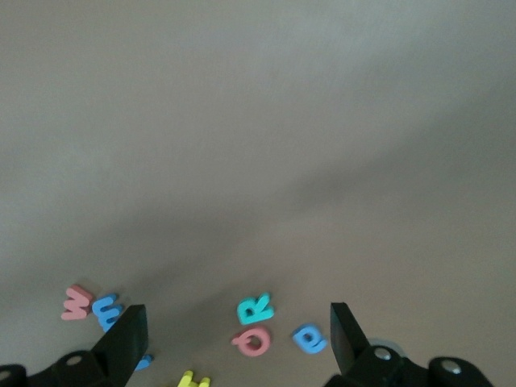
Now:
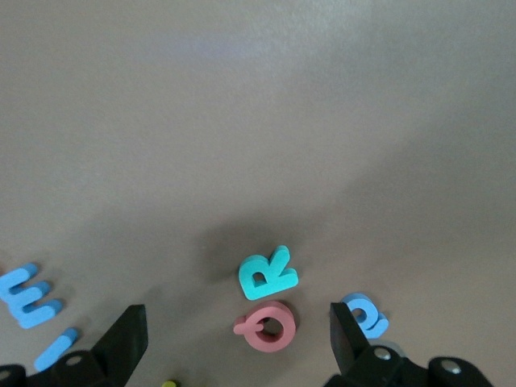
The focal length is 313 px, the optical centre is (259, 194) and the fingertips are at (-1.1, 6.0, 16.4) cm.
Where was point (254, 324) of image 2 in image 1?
[244, 339]
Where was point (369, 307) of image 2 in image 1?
[316, 332]
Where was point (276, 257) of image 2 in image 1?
[261, 299]
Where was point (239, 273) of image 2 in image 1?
[237, 308]
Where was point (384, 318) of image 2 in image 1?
[325, 339]
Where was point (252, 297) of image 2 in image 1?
[244, 323]
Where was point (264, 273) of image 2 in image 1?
[253, 309]
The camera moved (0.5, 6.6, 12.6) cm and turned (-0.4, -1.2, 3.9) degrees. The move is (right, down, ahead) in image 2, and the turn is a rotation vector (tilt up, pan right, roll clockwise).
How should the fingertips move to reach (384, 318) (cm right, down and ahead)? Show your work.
Same point in image 1: (325, 339)
Lens distortion: small
Corrected for the turn = (325, 339) rotated by (0.4, 1.2, -3.9) degrees = (341, 332)
Shift in x = 341 - 384 = -43 px
Pixels from centre = 341 - 259 = 82 px
Depth = (focal length · move right - pixels from centre · move ahead) / shift = (313 · 0.5 - 82 · 12.6) / (-43) = (156.5 - 1033.2) / (-43) = -876.7 / (-43) = 20.4 cm
Right of the camera = (x - centre x) · depth / focal length = (384 - 259) · 20.4 / 313 = 8.1 cm
Down from the camera = (y - centre y) · depth / focal length = (318 - 194) · 20.4 / 313 = 8.1 cm
From the fingertips = (right, down, depth) - fingertips = (8.1, 8.1, 20.4) - (-1.1, 6.0, 16.4) = (9.2, 2.1, 4.0) cm
Between the fingers? no
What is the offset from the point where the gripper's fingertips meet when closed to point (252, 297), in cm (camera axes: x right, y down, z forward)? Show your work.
Same point in image 1: (244, 323)
Lens distortion: small
Corrected for the turn = (244, 323) rotated by (0.4, 1.2, -3.9) degrees = (259, 321)
Shift in y = 321 - 297 = 24 px
Pixels from centre = 321 - 194 = 127 px
Depth = (focal length · move down - pixels from centre · move ahead) / shift = (313 · 6.6 - 127 · 12.6) / 24 = (2065.8 - 1600.2) / 24 = 465.6 / 24 = 19.4 cm
Right of the camera = (x - centre x) · depth / focal length = (252 - 259) · 19.4 / 313 = -0.4 cm
Down from the camera = (y - centre y) · depth / focal length = (297 - 194) · 19.4 / 313 = 6.4 cm
From the fingertips = (right, down, depth) - fingertips = (-0.4, 6.4, 19.4) - (-1.1, 6.0, 16.4) = (0.7, 0.4, 3.0) cm
Between the fingers? no
